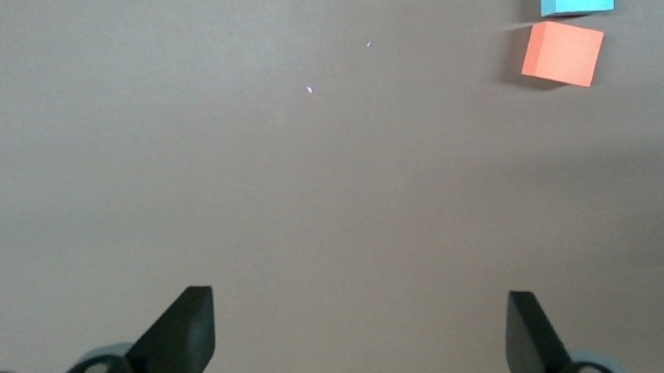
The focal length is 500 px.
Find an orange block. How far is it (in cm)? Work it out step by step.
Location: (561, 52)
Edges: (528, 45), (596, 60)
Size in the image = sqrt((596 - 528)^2 + (60 - 45)^2) = 70 px
True size: about 7.5 cm
Depth = focal length * true size / size in the image = 500 * 7.5 / 70 = 53.6 cm
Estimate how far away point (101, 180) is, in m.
0.63
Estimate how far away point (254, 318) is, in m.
0.65
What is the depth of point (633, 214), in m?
0.62
